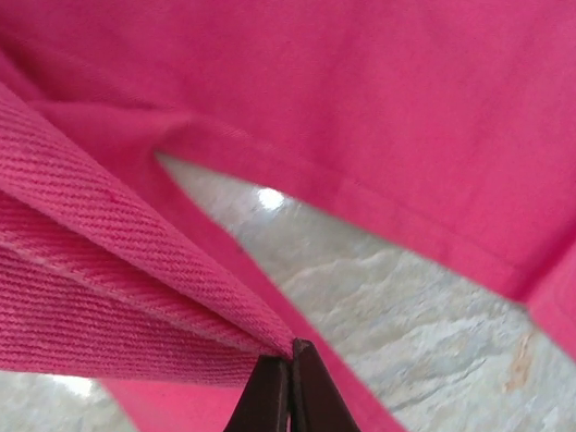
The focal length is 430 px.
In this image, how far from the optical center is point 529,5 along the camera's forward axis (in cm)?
26.7

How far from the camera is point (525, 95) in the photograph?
0.279 meters

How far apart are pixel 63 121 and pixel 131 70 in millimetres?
43

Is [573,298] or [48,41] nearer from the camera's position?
[48,41]

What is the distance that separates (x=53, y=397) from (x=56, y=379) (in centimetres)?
1.2

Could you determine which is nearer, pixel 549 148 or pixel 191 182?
pixel 191 182

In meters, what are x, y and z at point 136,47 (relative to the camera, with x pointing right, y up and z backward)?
(-0.077, 0.086, -0.214)

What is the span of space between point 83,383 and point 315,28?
0.806 feet

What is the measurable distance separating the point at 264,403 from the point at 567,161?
0.309 m

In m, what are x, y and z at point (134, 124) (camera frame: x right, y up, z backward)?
(-0.081, 0.048, -0.222)

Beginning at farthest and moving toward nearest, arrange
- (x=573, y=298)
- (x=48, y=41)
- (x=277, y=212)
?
(x=573, y=298) > (x=277, y=212) > (x=48, y=41)

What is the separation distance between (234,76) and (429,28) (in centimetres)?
12.3

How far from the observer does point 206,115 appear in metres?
0.231

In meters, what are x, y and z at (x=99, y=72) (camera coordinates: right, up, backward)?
(-0.096, 0.073, -0.214)

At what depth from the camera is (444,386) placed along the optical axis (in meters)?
0.311

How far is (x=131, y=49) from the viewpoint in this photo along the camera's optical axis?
0.213 m

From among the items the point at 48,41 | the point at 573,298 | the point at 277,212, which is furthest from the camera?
the point at 573,298

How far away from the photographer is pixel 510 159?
28.5 cm

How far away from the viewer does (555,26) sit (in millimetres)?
274

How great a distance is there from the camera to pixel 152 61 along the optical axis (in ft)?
0.711

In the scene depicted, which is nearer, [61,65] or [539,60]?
[61,65]

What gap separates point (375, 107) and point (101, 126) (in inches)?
6.06

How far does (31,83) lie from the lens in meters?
0.210
